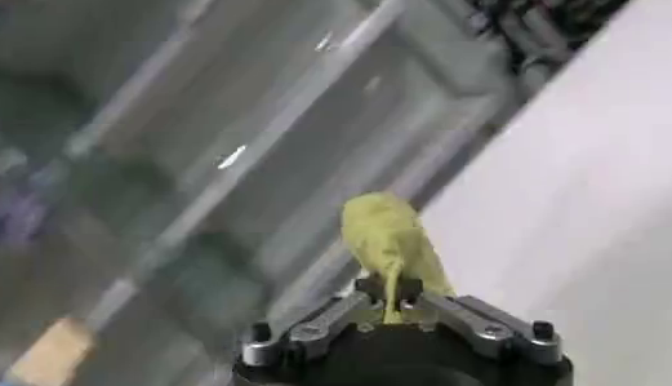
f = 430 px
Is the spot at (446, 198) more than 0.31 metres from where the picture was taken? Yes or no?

Yes.

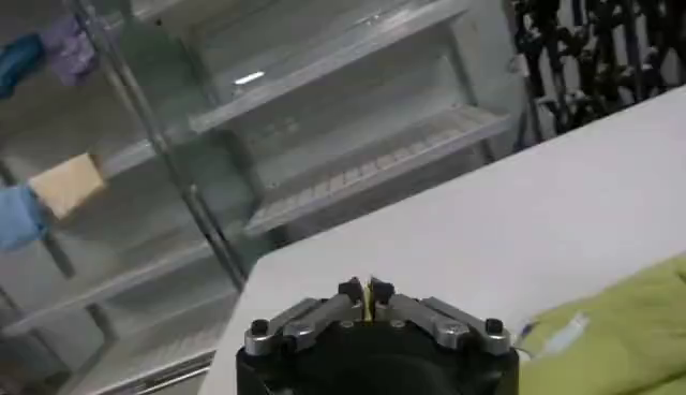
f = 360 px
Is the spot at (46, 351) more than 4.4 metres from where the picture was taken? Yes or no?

No.

